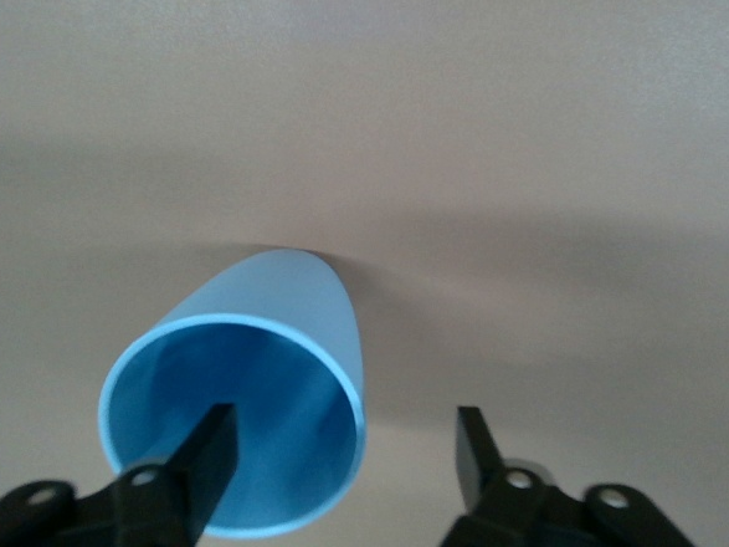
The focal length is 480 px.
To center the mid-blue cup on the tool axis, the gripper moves 47 millimeters left and 6 millimeters up.
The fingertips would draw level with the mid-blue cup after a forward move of 78 millimeters.
